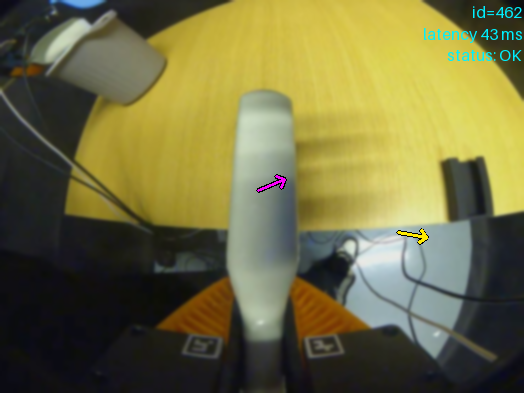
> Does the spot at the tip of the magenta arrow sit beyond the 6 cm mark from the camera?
yes
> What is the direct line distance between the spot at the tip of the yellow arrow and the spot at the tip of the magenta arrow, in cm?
About 109.2 cm, straight-line.
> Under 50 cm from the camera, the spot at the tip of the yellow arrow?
no
